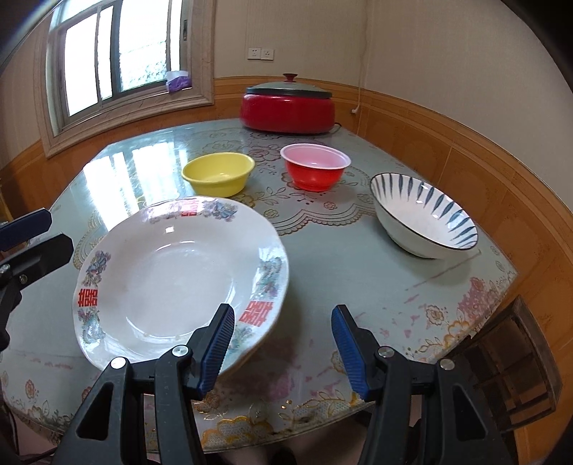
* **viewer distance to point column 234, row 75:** 106.6 cm
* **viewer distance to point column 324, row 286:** 22.4 cm
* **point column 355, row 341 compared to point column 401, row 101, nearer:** point column 355, row 341
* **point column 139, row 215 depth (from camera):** 21.1 cm
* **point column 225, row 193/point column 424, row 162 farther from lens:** point column 424, row 162
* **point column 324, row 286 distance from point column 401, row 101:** 150.2 cm
